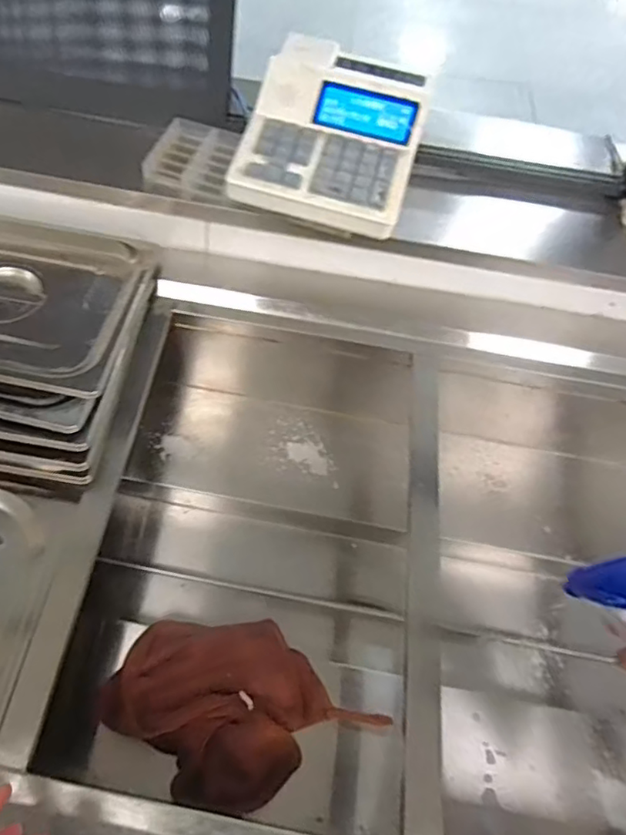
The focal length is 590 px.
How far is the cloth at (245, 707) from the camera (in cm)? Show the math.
Opposite edges: (98, 708), (391, 723)
Real size: about 31.4 cm
Apparent size = sqrt((391 - 98)^2 + (723 - 708)^2) = 293 px
Depth = focal length * real size / apparent size = 590 * 31.4 / 293 = 63.2 cm
